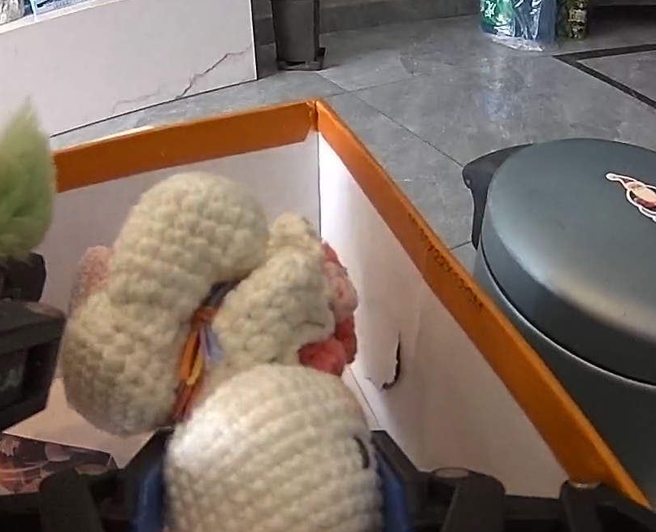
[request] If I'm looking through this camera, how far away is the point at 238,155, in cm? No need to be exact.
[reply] 23
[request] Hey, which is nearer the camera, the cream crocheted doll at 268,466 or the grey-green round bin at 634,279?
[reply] cream crocheted doll
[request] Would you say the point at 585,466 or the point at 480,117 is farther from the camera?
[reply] point at 480,117
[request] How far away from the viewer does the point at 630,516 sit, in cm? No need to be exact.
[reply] 8
